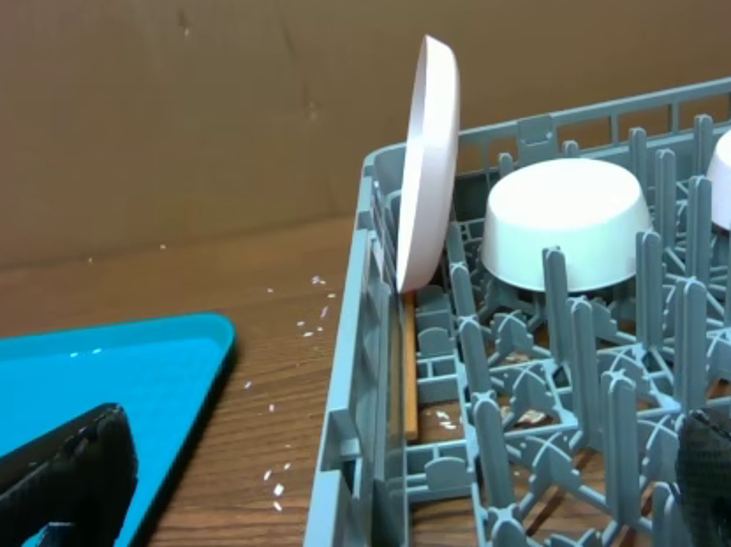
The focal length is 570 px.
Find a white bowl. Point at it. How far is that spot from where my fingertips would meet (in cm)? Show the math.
Where the fingertips would meet: pixel (402, 437), depth ~ 9.5 cm
White bowl: pixel (568, 204), depth ~ 35.4 cm
Ahead = object depth - fingertip depth = 35.4 - 9.5 = 25.9 cm
Right of the fingertips ~ 10.2 cm
Down from the fingertips ~ -4.9 cm
Straight-line distance = sqrt(ahead**2 + right**2 + down**2) = sqrt(25.9**2 + 10.2**2 + (-4.9)**2) = 28.3 cm
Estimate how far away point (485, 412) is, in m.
0.219
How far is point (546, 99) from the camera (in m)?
0.580
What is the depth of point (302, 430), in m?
0.361
